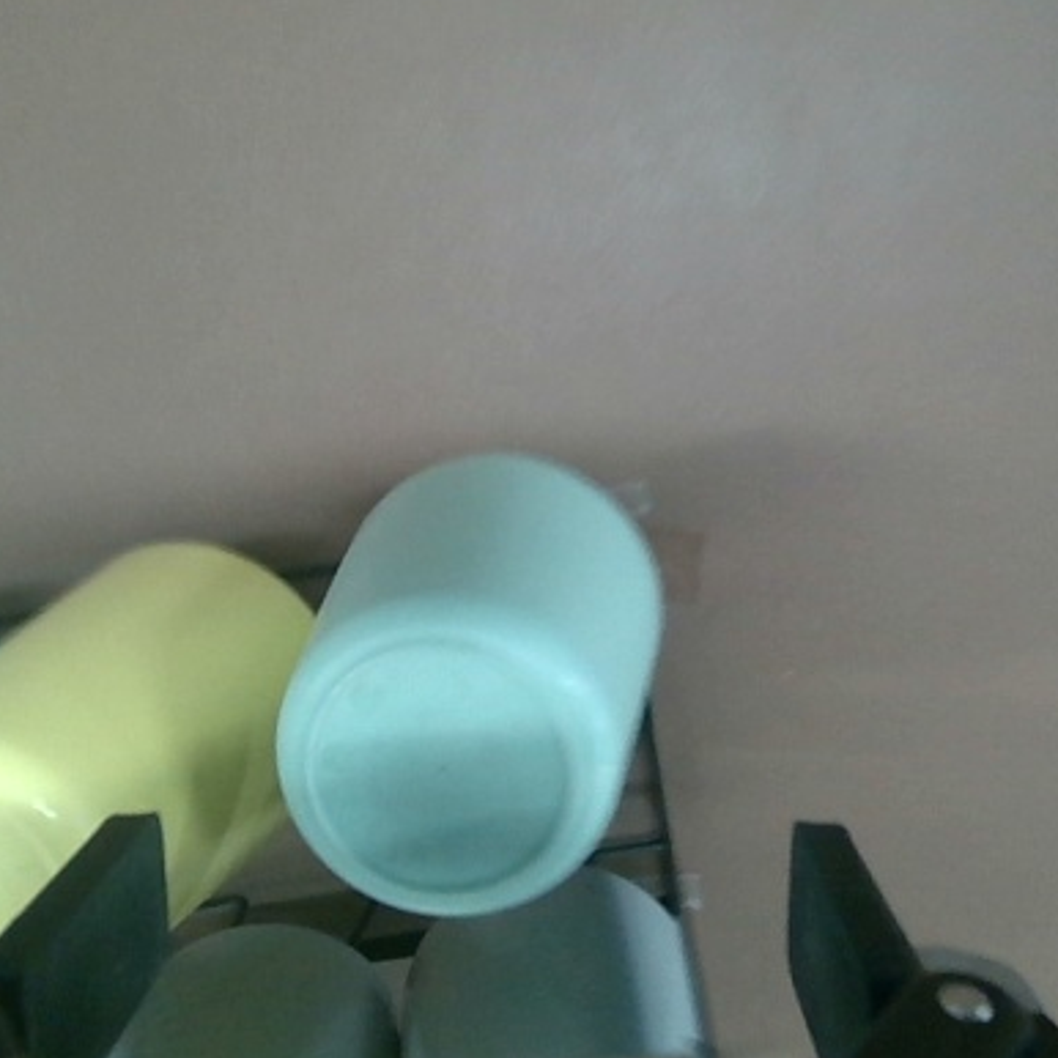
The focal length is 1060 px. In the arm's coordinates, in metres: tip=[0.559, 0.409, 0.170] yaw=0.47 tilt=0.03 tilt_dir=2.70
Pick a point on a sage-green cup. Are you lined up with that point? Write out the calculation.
Sage-green cup: pixel (467, 681)
Going straight down, the gripper lands at: (493, 811)
Error right in the picture: about -0.004 m
Error up in the picture: about 0.022 m
Picture right, in the arm's axes = (cos(yaw), sin(yaw)) = (cos(0.47), sin(0.47)) = (0.892, 0.453)
Picture up, in the arm's axes = (-sin(yaw), cos(yaw)) = (-0.453, 0.892)
Move = error right * picture right + error up * picture up = -0.004 * (0.892, 0.453) + 0.022 * (-0.453, 0.892) = (-0.014, 0.018) m
New position = tip + move = (0.559, 0.409) + (-0.014, 0.018) = (0.545, 0.427) m
Length of the move = sqrt((-0.014)^2 + 0.018^2) = 0.023 m
Lined up (within 0.02 m)? 0.023 >= 0.02, so no
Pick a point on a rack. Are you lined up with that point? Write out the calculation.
Rack: pixel (650, 790)
Going straight down, the gripper lands at: (493, 811)
Error right in the picture: about 0.038 m
Error up in the picture: about -0.064 m
Picture right, in the arm's axes = (cos(yaw), sin(yaw)) = (cos(0.47), sin(0.47)) = (0.892, 0.453)
Picture up, in the arm's axes = (-sin(yaw), cos(yaw)) = (-0.453, 0.892)
Move = error right * picture right + error up * picture up = 0.038 * (0.892, 0.453) + (-0.064) * (-0.453, 0.892) = (0.063, -0.040) m
New position = tip + move = (0.559, 0.409) + (0.063, -0.040) = (0.622, 0.369) m
Length of the move = sqrt(0.063^2 + (-0.040)^2) = 0.075 m
Lined up (within 0.02 m)? 0.075 >= 0.02, so no
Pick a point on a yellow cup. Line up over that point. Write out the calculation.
Yellow cup: pixel (61, 746)
Going straight down, the gripper lands at: (493, 811)
Error right in the picture: about -0.077 m
Error up in the picture: about 0.008 m
Picture right, in the arm's axes = (cos(yaw), sin(yaw)) = (cos(0.47), sin(0.47)) = (0.892, 0.453)
Picture up, in the arm's axes = (-sin(yaw), cos(yaw)) = (-0.453, 0.892)
Move = error right * picture right + error up * picture up = -0.077 * (0.892, 0.453) + 0.008 * (-0.453, 0.892) = (-0.072, -0.028) m
New position = tip + move = (0.559, 0.409) + (-0.072, -0.028) = (0.487, 0.381) m
Length of the move = sqrt((-0.072)^2 + (-0.028)^2) = 0.077 m
Already lined up (within 0.02 m)? 0.077 >= 0.02, so no
